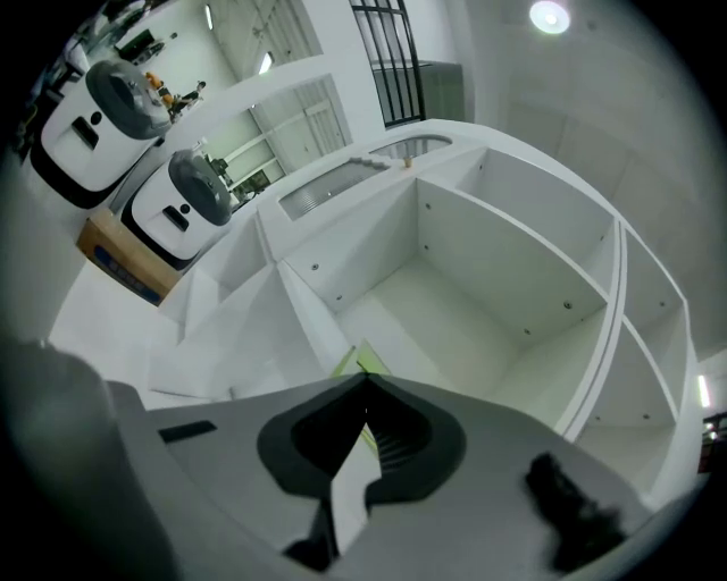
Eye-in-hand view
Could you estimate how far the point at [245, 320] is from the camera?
Estimated at 30.3 centimetres.
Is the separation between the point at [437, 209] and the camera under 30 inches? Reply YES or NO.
YES
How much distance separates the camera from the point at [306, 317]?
20.2 centimetres, roughly.
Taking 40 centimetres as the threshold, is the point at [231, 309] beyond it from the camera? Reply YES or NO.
NO
